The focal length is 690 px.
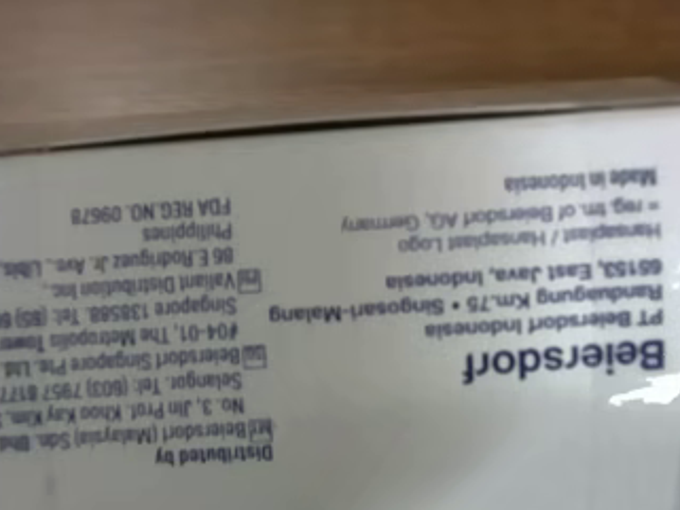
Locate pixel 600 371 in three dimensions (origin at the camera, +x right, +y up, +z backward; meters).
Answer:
(0.022, -0.010, -0.056)

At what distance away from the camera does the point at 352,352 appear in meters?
0.059

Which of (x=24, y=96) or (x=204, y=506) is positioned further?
(x=24, y=96)

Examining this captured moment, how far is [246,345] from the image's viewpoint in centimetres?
6.0

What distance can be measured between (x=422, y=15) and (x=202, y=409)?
0.185 metres

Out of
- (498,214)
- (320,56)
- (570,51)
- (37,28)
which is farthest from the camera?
(37,28)

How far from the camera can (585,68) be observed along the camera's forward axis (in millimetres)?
200

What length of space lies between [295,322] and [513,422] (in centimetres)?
2.1

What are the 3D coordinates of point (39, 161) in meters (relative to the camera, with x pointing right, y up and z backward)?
(-0.025, 0.008, -0.061)

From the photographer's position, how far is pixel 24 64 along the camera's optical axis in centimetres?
26.7

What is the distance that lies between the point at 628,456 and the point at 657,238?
0.019 meters

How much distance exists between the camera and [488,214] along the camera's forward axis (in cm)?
5.6

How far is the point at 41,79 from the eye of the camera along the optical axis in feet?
0.866

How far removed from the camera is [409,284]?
5.8 centimetres

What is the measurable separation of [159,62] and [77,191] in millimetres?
202

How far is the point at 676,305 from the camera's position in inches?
2.19

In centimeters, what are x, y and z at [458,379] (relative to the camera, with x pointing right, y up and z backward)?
(1.0, -1.1, -5.8)

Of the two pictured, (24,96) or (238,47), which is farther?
(24,96)

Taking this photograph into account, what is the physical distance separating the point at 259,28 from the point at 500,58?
0.083 m

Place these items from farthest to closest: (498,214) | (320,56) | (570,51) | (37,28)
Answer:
(37,28) → (320,56) → (570,51) → (498,214)

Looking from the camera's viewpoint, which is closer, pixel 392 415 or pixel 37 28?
pixel 392 415

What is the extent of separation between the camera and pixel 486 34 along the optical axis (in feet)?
0.691
